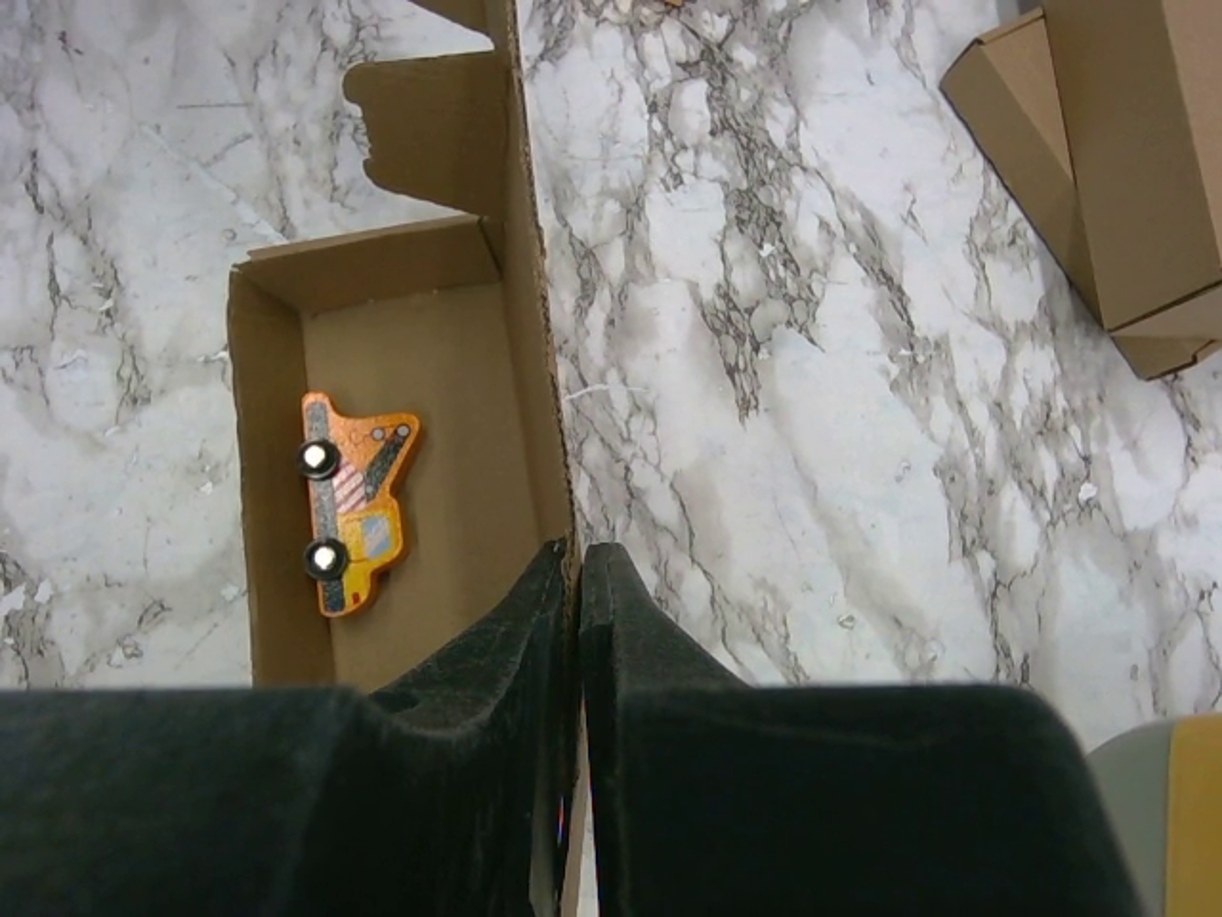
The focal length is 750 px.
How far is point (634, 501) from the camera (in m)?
0.338
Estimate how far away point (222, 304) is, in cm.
32.3
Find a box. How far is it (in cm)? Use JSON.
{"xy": [999, 85], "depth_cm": 38.7}
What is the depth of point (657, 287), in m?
0.361
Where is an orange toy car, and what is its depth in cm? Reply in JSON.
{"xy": [354, 459], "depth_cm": 29.5}
